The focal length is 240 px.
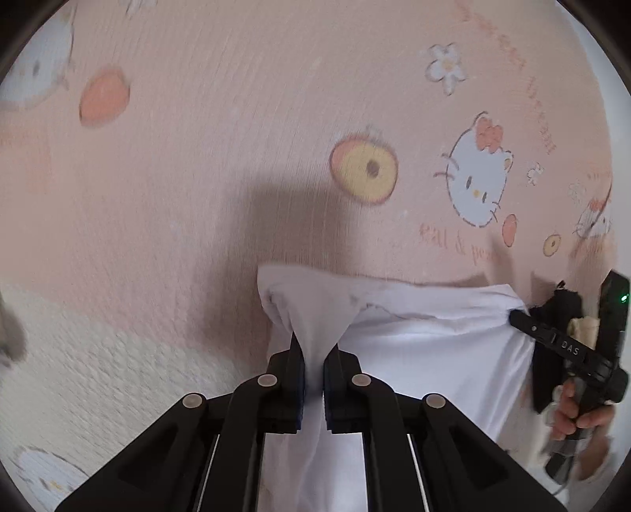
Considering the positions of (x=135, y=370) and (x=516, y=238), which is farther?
(x=516, y=238)

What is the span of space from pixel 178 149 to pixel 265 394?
0.541 ft

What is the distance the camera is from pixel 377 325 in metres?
0.169

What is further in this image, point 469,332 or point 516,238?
point 516,238

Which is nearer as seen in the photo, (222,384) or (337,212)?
(222,384)

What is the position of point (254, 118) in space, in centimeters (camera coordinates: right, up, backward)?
(-4.3, 11.2, -15.4)

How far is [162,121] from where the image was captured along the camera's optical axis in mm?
134

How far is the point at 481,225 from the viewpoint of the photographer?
0.901 ft

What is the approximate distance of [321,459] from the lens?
0.135 m

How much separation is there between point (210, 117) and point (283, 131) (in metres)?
0.058

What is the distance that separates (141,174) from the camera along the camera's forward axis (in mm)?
131

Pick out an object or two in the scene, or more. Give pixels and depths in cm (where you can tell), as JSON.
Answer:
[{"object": "white textured cover", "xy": [99, 374]}, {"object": "pink sheet", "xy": [197, 158], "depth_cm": 14.6}, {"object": "white garment", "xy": [426, 355], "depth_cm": 17.9}]

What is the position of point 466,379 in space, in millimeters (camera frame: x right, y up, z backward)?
(158, -115, -193)

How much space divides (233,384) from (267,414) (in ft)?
0.227

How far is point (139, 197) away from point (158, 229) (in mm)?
30

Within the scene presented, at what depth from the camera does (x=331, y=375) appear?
0.084m

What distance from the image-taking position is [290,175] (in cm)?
16.8

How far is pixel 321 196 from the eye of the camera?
176mm
